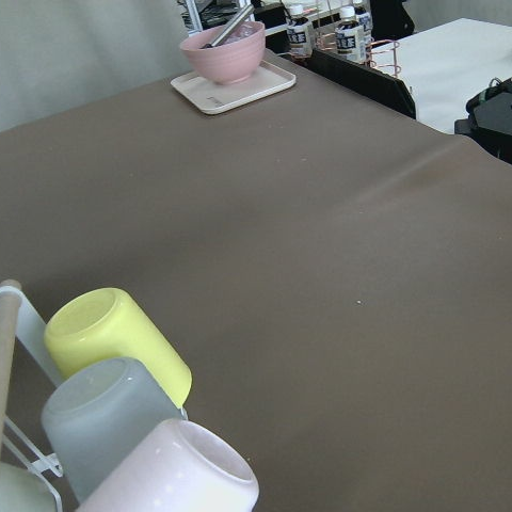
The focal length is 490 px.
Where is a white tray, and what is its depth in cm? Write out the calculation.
Location: (214, 98)
Edge pixels: (184, 95), (294, 79)
Size in the image = sqrt((294 - 184)**2 + (95 - 79)**2) = 111 px
Real size ~ 25.4 cm
Distance from the camera = focal length * real size / size in the image = 490 * 25.4 / 111 = 112.1 cm
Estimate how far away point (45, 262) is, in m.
0.674
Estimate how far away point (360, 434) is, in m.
0.389
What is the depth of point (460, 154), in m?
0.693
